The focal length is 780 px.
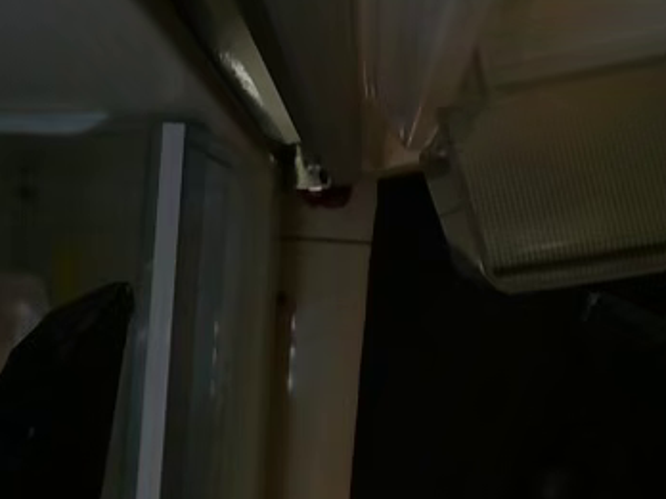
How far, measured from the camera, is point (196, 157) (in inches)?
16.74

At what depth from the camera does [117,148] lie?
0.444 metres

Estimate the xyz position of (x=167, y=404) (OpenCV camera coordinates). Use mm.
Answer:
(-85, 79, 401)

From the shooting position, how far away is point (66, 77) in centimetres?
34.0

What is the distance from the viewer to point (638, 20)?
0.367 metres

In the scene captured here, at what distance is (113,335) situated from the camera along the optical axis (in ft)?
0.337

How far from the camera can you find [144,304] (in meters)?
0.409

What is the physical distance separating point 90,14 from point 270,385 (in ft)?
1.572

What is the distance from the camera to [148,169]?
1.368 ft

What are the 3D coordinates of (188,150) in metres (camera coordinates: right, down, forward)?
(-0.077, -0.053, 0.411)

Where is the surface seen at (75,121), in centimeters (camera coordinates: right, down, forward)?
(-14.5, -7.2, 43.1)

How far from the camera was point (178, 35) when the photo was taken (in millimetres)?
291

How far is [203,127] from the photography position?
434 millimetres
